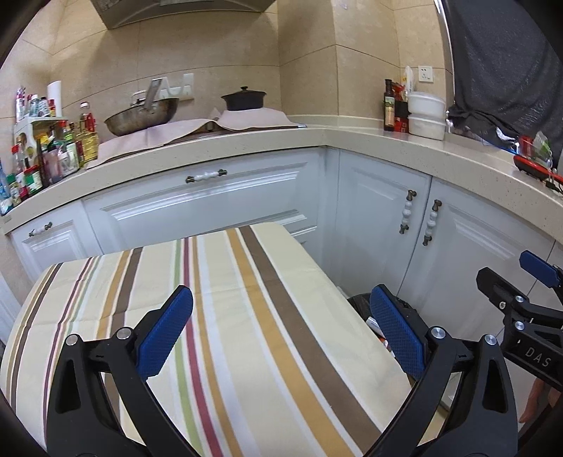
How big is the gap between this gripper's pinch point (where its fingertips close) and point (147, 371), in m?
0.092

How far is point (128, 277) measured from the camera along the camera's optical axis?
0.367 meters

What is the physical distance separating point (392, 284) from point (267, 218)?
18.33 inches

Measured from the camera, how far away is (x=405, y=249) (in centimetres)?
52.8

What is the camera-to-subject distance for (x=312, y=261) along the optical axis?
1.352 feet

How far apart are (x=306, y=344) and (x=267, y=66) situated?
128.9cm

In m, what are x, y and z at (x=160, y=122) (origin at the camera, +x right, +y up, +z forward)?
(-0.435, 0.374, 0.625)

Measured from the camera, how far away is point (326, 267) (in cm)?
95.1

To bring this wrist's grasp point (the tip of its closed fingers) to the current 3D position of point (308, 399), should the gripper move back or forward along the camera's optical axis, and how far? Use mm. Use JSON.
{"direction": "forward", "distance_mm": 53}

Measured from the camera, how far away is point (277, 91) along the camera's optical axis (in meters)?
1.074

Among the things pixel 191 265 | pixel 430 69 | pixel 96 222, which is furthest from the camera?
pixel 430 69

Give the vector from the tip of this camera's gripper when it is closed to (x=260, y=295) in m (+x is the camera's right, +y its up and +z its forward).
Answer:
(-0.034, -0.074, 0.206)

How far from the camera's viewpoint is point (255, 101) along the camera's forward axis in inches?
30.31

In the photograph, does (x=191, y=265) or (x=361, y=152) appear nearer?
(x=191, y=265)

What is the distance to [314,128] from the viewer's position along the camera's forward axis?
64.7 centimetres

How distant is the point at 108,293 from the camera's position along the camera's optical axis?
1.049 ft

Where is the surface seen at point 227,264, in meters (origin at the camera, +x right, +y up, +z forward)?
(-0.108, -0.073, 0.410)

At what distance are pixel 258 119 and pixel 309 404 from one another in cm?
77.6

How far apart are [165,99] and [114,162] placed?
322 millimetres

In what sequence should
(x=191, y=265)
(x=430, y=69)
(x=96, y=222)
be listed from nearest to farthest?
1. (x=191, y=265)
2. (x=96, y=222)
3. (x=430, y=69)

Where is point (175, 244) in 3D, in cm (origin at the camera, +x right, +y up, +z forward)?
(-25.8, -4.2, 47.9)

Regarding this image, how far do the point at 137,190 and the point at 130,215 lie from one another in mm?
79

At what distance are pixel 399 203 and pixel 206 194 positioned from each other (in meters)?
0.540

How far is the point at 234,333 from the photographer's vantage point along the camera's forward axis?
27.2cm

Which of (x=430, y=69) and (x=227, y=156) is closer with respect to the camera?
(x=227, y=156)

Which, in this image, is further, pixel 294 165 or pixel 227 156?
pixel 294 165

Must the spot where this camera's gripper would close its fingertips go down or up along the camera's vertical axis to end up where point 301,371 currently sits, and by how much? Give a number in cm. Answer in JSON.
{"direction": "down", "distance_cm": 13.8}
